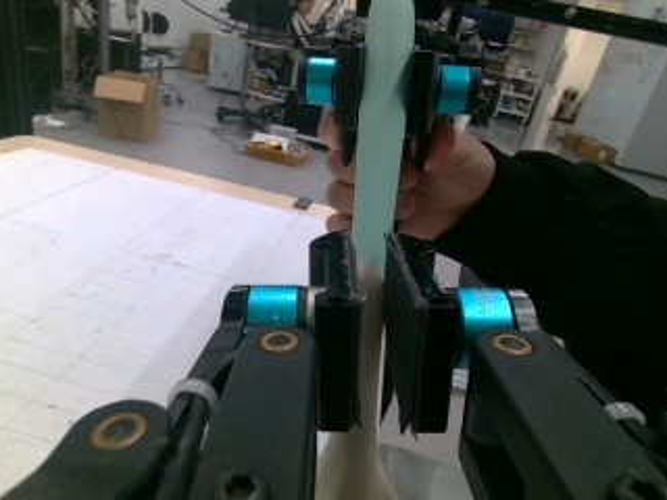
### Report the point-to-point distance between the spot at pixel 645,267 and the spot at pixel 278,82. In m, please. Round it.
approx. 3.9 meters

### Report the point-to-point distance between the spot at pixel 67,109 and the green strip at 382,157. In m, please. Round it.
approx. 3.7 meters

### Report the point-to-point distance between the spot at pixel 86,203 and the spot at pixel 92,113. In m, please. Round it.
approx. 3.2 meters

### Report the point-to-point distance between the spot at pixel 263,351 and the spot at pixel 55,28. In m, please. Round it.
approx. 3.9 meters

### I'd like the distance from the camera to the green strip at 382,157. In m, please. Round it.
approx. 0.1 meters

### please estimate depth for the spot at pixel 86,203
In m, please. Round it.
approx. 0.5 meters

